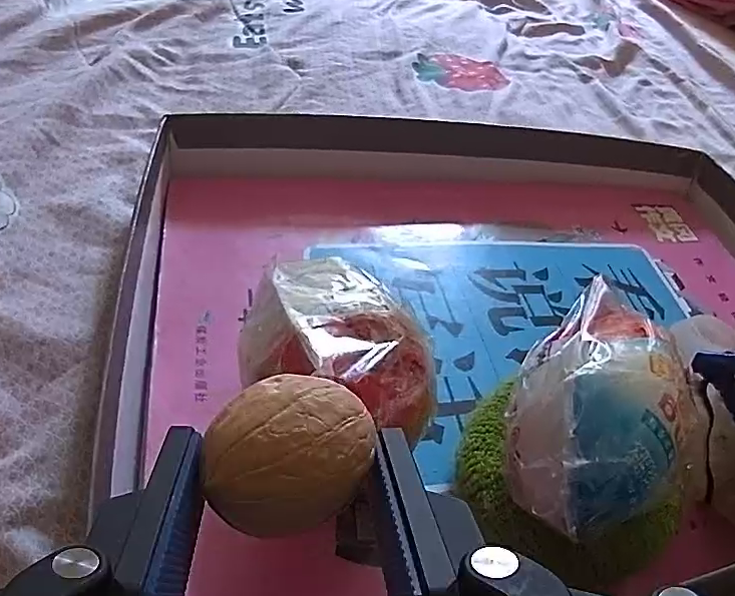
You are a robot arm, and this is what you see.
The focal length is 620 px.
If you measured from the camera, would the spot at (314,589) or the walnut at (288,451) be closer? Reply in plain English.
The walnut at (288,451) is nearer the lens.
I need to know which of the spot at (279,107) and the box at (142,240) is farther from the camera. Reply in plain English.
I think the spot at (279,107).
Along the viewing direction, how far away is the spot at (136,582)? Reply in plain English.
Around 2.9 in.
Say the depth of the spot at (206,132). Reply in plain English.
The camera is 10.5 in from the spot at (206,132).
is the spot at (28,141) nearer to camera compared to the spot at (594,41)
Yes
